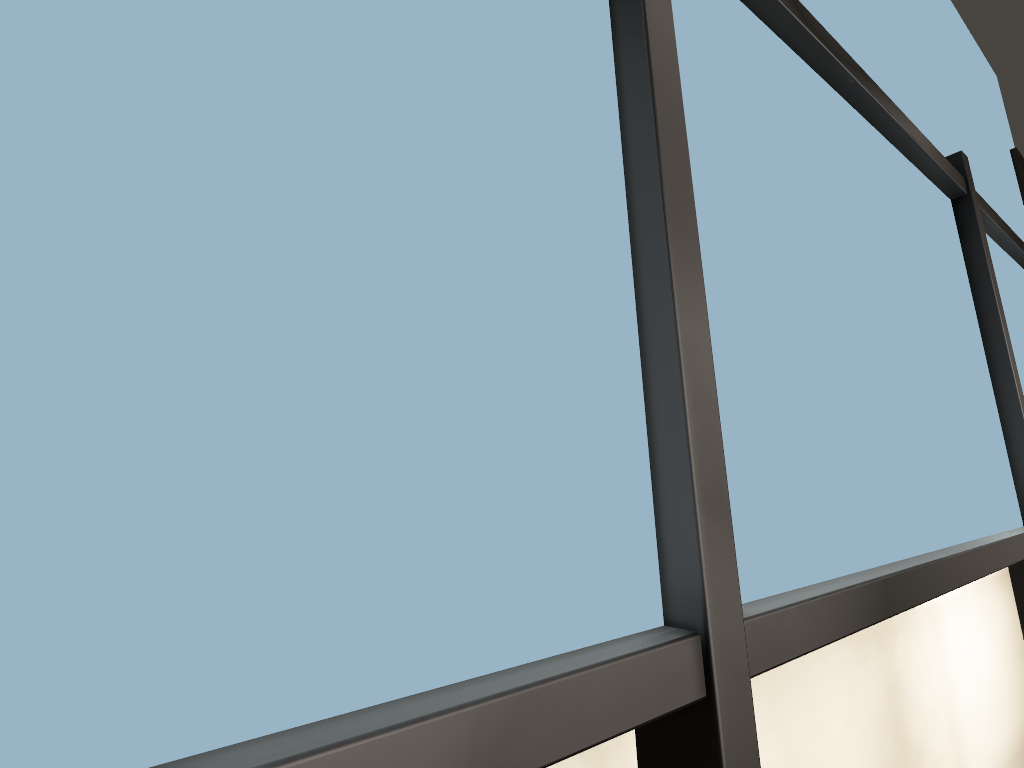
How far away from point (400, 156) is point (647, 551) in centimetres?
21.2

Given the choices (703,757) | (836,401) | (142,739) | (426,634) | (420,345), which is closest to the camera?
(142,739)

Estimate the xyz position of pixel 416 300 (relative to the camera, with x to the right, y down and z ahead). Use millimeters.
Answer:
(-37, -33, 211)

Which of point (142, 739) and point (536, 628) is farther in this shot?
point (536, 628)

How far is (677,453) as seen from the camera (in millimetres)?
264

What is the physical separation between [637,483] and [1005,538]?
0.573 m

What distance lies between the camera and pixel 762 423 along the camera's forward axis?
35.3cm

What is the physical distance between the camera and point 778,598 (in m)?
0.314

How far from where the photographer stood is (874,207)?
1.897 feet

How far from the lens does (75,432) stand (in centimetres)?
14.1

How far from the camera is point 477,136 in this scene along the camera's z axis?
0.247 meters

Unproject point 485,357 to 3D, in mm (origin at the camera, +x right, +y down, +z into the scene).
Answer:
(-11, -11, 226)

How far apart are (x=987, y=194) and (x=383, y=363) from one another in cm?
126.8

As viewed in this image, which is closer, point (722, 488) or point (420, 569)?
point (420, 569)

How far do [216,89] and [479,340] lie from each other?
0.412 feet

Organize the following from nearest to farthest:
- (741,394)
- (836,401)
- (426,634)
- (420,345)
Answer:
(426,634)
(420,345)
(741,394)
(836,401)

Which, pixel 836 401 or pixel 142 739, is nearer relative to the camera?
pixel 142 739

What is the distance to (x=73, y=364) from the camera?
14.3cm

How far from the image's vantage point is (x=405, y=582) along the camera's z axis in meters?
0.187

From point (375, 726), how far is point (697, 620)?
0.507 ft

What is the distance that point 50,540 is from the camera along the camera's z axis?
0.134 m

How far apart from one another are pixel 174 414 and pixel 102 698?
2.87 inches

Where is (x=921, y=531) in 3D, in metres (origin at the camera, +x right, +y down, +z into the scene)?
(0.370, 0.133, 0.487)
